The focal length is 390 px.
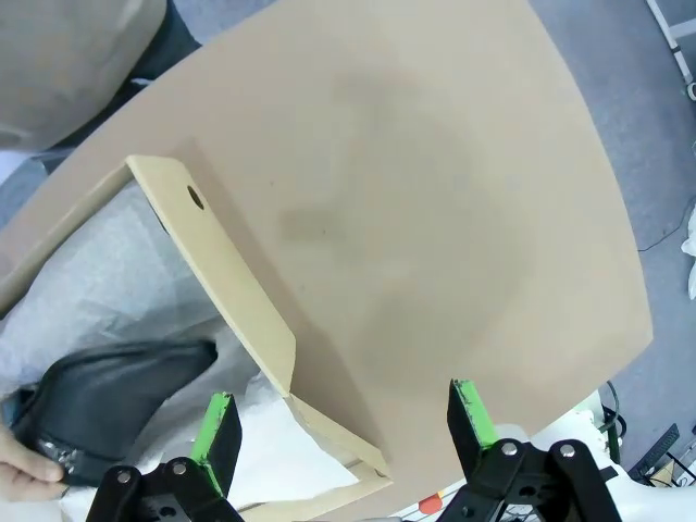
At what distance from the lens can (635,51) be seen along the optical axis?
1.175 metres

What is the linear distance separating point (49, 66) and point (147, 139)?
0.187m

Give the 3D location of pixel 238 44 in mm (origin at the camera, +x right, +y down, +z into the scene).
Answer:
(-105, -223, 329)

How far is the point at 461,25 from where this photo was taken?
1.107ft

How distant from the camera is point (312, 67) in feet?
1.118

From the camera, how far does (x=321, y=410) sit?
1.402 ft

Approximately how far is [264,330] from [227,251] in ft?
0.265

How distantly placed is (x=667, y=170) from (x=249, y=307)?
188.1cm

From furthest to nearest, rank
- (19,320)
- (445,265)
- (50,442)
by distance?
1. (445,265)
2. (19,320)
3. (50,442)

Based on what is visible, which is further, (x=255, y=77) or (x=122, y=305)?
(x=255, y=77)

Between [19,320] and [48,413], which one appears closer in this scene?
[48,413]

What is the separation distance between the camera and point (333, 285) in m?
0.393

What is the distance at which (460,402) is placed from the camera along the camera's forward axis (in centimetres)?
12.6

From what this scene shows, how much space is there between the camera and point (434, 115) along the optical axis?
360 millimetres

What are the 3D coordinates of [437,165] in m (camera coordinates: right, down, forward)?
(0.090, -0.107, 0.372)

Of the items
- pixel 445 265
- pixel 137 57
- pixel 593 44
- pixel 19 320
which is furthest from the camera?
pixel 593 44

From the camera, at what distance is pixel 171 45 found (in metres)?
0.514

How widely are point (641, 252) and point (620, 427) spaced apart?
1.161m

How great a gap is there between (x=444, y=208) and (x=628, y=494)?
0.491 meters

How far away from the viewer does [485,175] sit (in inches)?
14.86

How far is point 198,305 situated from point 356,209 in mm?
172

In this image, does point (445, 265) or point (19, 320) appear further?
point (445, 265)

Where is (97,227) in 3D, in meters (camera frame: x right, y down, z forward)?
(-0.193, -0.036, 0.262)
